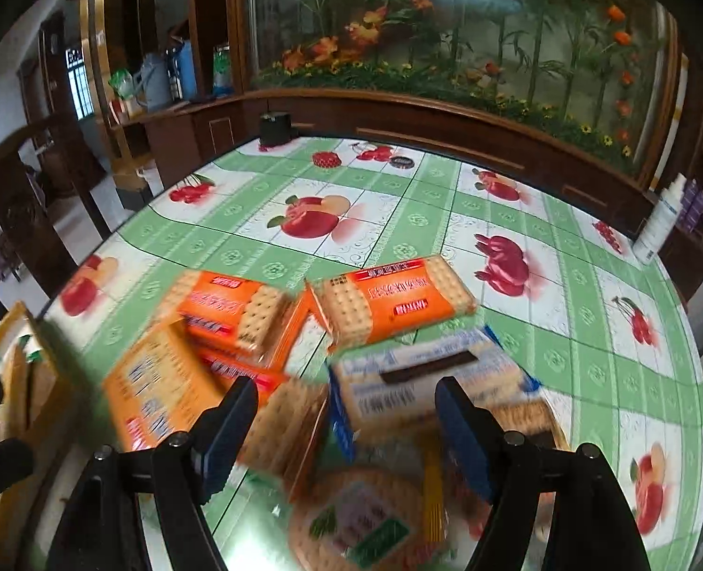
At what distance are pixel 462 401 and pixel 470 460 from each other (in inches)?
0.93

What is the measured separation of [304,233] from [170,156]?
1425 millimetres

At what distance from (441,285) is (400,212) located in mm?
126

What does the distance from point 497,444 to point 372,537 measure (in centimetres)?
8.5

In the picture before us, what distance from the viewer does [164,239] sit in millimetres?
277

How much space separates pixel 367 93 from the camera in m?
0.899

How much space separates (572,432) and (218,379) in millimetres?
243

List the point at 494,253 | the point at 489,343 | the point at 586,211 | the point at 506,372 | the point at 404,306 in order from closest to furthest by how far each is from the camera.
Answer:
the point at 506,372 < the point at 489,343 < the point at 404,306 < the point at 494,253 < the point at 586,211

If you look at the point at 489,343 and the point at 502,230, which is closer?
the point at 489,343

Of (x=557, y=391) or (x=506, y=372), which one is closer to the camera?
(x=506, y=372)

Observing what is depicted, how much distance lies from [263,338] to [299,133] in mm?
439

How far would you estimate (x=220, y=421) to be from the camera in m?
0.079

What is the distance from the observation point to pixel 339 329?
0.182 metres

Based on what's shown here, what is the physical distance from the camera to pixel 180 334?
0.157m

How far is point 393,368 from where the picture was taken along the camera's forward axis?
15.6 centimetres

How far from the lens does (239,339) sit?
0.172 m

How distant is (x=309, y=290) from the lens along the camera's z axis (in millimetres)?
212

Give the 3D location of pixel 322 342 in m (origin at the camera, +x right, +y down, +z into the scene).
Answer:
(-0.020, 0.039, 0.195)

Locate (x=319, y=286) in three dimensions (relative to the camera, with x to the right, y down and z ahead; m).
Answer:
(-0.023, 0.001, 0.210)

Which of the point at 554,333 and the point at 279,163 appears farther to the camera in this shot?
the point at 279,163

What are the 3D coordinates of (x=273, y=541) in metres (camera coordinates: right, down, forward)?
(-0.041, 0.136, 0.105)

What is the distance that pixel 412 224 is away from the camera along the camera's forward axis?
29.2 centimetres

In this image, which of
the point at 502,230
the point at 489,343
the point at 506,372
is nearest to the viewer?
the point at 506,372
